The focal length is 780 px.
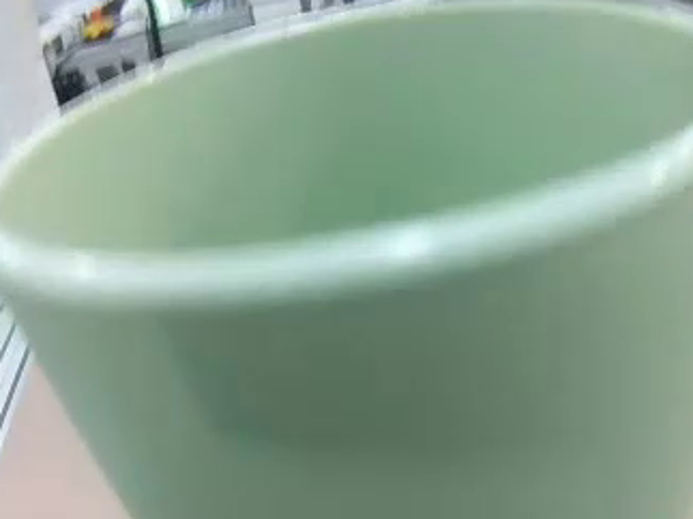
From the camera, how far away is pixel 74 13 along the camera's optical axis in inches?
96.12

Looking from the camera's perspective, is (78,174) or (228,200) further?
(228,200)

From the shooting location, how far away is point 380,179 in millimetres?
123

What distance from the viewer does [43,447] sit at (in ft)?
1.02

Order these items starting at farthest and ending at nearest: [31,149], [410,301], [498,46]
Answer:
[498,46]
[31,149]
[410,301]

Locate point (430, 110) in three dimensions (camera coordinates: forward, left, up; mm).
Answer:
(116, -12, 23)

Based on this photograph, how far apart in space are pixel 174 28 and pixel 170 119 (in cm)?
221.7

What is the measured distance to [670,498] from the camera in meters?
0.07

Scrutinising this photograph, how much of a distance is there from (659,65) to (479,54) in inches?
1.11

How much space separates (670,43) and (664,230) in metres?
0.05

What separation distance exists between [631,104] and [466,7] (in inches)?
1.12

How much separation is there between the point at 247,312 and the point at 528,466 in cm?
2.7

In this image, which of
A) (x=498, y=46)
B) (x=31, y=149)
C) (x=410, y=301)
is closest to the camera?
(x=410, y=301)

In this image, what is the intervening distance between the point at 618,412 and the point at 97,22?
2407mm

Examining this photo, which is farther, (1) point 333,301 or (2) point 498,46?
(2) point 498,46

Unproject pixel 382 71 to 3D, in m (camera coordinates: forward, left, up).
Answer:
(0.115, -0.005, 0.028)

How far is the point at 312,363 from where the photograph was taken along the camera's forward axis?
0.177 feet

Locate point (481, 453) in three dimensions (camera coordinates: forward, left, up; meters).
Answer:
(0.060, -0.011, -0.015)

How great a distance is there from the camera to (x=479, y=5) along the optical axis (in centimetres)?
10.7

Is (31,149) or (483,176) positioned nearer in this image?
(31,149)

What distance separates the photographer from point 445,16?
109 millimetres

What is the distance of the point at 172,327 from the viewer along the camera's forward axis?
0.06m

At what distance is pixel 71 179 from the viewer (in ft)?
0.31
